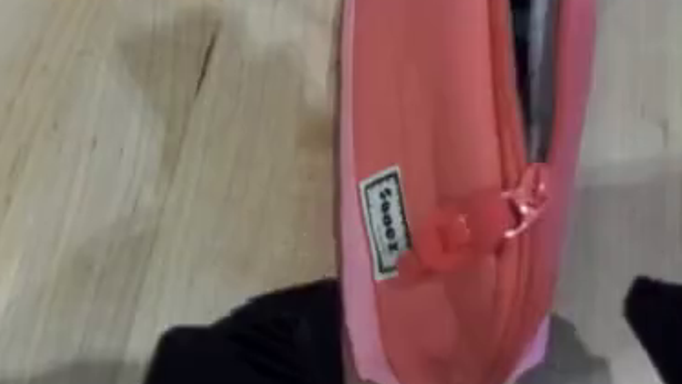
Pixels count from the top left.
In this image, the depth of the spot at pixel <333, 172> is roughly 28.0 cm.
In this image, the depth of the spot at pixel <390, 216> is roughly 22.7 cm.
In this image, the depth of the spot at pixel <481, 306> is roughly 19.3 cm.
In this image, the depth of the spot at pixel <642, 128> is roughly 31.2 cm.
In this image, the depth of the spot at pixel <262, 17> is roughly 30.2 cm.
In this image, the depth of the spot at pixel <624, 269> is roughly 28.6 cm.
